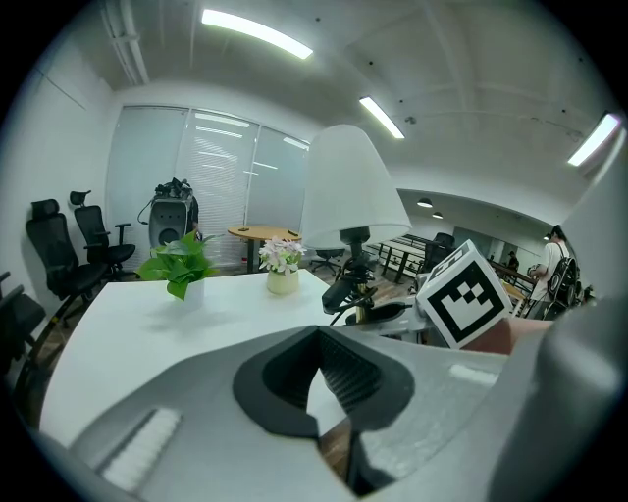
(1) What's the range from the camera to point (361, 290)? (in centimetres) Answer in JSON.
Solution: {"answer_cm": 20.2}
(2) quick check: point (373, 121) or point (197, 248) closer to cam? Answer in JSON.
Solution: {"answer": "point (197, 248)"}
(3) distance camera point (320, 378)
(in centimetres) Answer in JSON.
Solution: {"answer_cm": 24.4}
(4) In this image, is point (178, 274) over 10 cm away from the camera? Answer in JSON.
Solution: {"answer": true}
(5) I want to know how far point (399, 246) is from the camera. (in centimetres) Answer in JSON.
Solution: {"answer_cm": 275.9}
